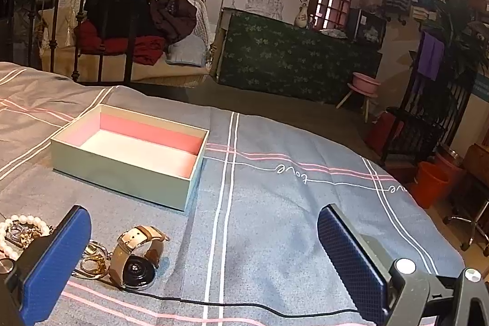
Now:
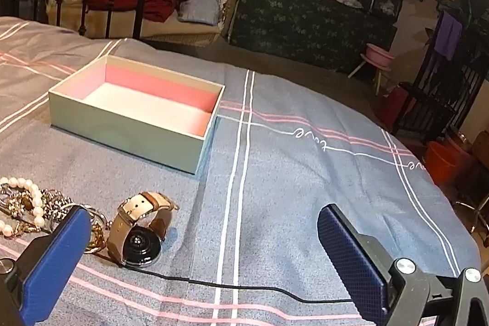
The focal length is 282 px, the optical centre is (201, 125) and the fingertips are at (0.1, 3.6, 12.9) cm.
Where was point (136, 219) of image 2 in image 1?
[133, 248]
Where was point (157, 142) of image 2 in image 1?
[149, 184]
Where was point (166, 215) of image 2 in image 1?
[159, 246]
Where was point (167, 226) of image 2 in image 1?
[160, 256]
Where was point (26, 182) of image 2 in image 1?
[35, 219]
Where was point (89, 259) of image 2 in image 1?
[93, 284]
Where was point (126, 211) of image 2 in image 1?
[124, 241]
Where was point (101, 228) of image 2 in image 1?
[103, 258]
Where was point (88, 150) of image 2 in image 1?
[88, 192]
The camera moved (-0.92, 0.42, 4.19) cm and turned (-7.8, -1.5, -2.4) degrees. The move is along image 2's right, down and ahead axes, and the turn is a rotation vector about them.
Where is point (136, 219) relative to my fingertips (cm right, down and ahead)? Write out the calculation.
In image 1: (133, 248)
Lens distortion: too large to triangulate
Depth by eye ≈ 18.2 cm
Right of the camera ≈ -4.4 cm
Down from the camera ≈ 6.4 cm
Offset = (right, down, depth) − fingertips = (-4.4, 6.4, 18.2) − (0.1, 3.6, 12.9) = (-4.5, 2.8, 5.3) cm
Between the fingers? no
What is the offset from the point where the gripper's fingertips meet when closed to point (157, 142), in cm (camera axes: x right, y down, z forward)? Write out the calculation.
In image 1: (149, 184)
Lens distortion: small
Without the rotation = (149, 184) rotated by (7.8, 1.5, 2.4) degrees = (156, 143)
Parallax in x = 156 − 157 = -1 px, too small to triangulate
Depth by eye ≈ 30.2 cm
Right of the camera = (x − centre x) × depth ÷ focal length = (157 − 201) × 30.2 ÷ 282 = -4.7 cm
Down from the camera = (y − centre y) × depth ÷ focal length = (142 − 125) × 30.2 ÷ 282 = 1.8 cm
Offset = (right, down, depth) − fingertips = (-4.7, 1.8, 30.2) − (0.1, 3.6, 12.9) = (-4.8, -1.8, 17.3) cm
Between the fingers? no
